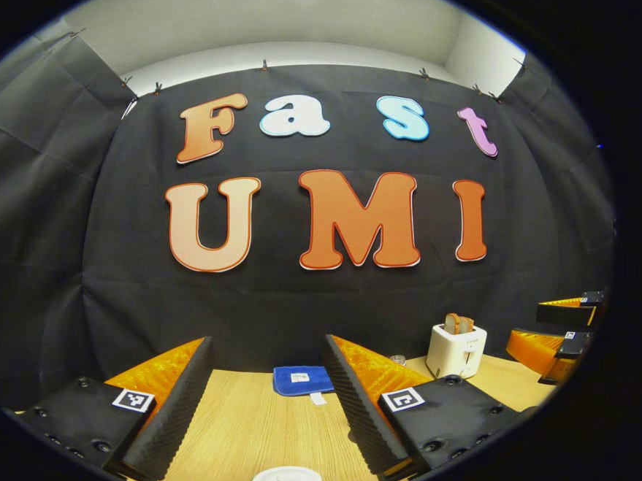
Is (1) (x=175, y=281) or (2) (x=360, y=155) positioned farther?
(2) (x=360, y=155)

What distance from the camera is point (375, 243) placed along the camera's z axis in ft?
2.03

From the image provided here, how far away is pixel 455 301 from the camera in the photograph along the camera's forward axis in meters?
0.60

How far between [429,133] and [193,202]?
798 millimetres

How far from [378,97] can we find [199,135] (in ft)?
2.09

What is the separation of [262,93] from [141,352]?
3.580ft

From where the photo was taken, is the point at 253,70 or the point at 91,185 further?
the point at 253,70

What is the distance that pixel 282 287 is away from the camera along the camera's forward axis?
588 mm

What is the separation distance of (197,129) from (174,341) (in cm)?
77.7

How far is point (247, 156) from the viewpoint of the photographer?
0.60m

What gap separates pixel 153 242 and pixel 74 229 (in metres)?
0.30

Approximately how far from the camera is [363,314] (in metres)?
0.61

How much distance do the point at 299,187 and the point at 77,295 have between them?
79.5 centimetres

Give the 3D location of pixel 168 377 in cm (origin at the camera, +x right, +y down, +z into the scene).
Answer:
(-6.8, 7.7, 7.5)

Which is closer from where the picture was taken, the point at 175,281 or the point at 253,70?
the point at 175,281

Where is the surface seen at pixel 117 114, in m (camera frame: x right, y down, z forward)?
(-0.788, -0.617, 0.548)

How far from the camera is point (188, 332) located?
1.795 feet

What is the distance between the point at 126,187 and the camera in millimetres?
544

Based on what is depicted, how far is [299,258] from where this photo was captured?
23.29 inches

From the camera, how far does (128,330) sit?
0.50 m

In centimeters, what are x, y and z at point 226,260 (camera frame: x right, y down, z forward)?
(-24.6, 6.2, 57.5)
